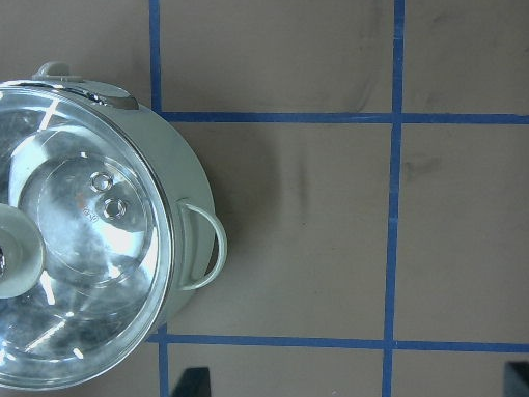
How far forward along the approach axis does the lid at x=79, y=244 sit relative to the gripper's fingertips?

Something like 11.4 in.

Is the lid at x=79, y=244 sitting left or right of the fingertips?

I'm going with left.

